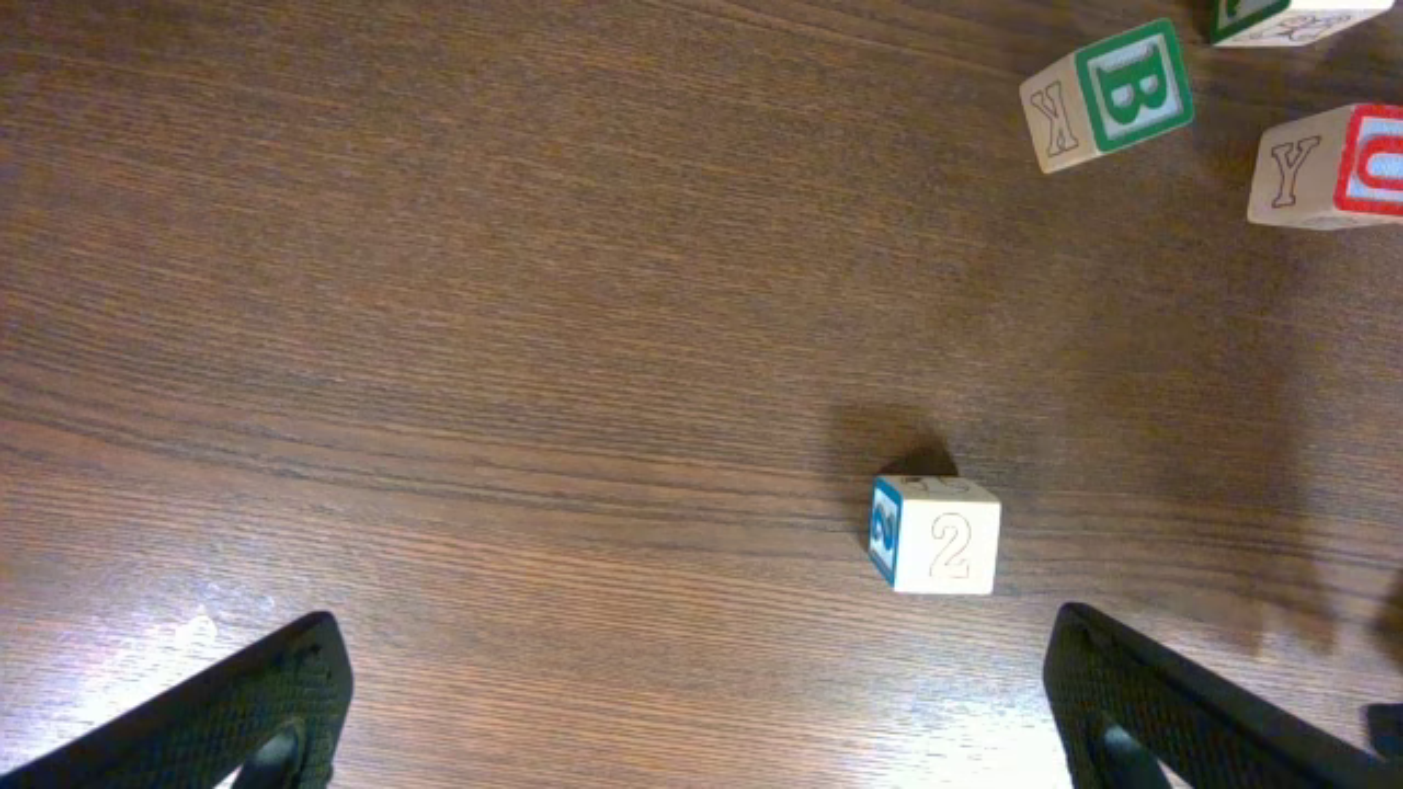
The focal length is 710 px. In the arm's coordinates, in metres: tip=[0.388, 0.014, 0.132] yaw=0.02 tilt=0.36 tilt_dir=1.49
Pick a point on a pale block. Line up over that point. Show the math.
Pale block: pixel (1327, 176)
Where the gripper would land: (684, 458)
Gap right in the image: about 0.188 m
Gap up in the image: about 0.088 m
Image right, in the arm's axes = (cos(yaw), sin(yaw)) = (cos(0.02), sin(0.02)) = (1.000, 0.020)
Image up, in the arm's axes = (-sin(yaw), cos(yaw)) = (-0.020, 1.000)
Move = gap right * image right + gap up * image up = 0.188 * (1.000, 0.020) + 0.088 * (-0.020, 1.000) = (0.186, 0.092) m
Goal = tip + move = (0.388, 0.014) + (0.186, 0.092) = (0.574, 0.106) m
Length of the move = sqrt(0.186^2 + 0.092^2) = 0.208 m
Lined up to begin with (within 0.02 m)? 0.208 >= 0.02, so no
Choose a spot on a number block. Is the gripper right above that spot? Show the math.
Number block: pixel (932, 538)
Where the gripper would land: (684, 458)
Gap right in the image: about 0.074 m
Gap up in the image: about -0.018 m
Image right, in the arm's axes = (cos(yaw), sin(yaw)) = (cos(0.02), sin(0.02)) = (1.000, 0.020)
Image up, in the arm's axes = (-sin(yaw), cos(yaw)) = (-0.020, 1.000)
Move = gap right * image right + gap up * image up = 0.074 * (1.000, 0.020) + (-0.018) * (-0.020, 1.000) = (0.074, -0.017) m
Goal = tip + move = (0.388, 0.014) + (0.074, -0.017) = (0.462, -0.003) m
Length of the move = sqrt(0.074^2 + (-0.017)^2) = 0.076 m
Lined up (within 0.02 m)? 0.076 >= 0.02, so no
